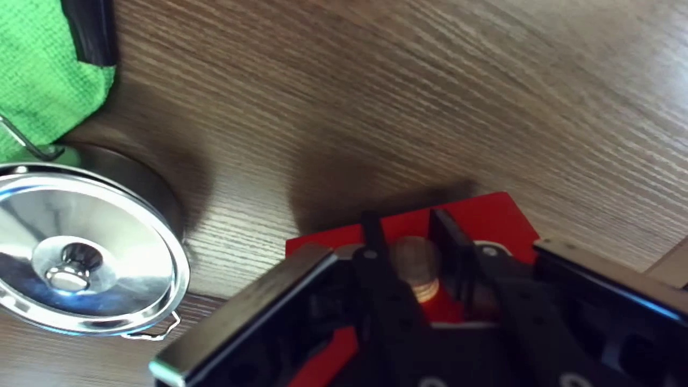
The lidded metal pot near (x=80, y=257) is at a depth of 17.6 cm.
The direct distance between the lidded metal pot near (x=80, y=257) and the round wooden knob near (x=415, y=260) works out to 14.8 cm.
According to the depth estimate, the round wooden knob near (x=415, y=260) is 15.9 cm from the camera.
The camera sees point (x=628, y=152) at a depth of 21.7 cm.
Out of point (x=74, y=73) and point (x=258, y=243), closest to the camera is point (x=74, y=73).
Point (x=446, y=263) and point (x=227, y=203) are 12.7 cm apart.
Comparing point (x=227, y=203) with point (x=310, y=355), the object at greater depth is point (x=227, y=203).
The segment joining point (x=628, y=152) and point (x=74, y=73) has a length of 27.5 cm.
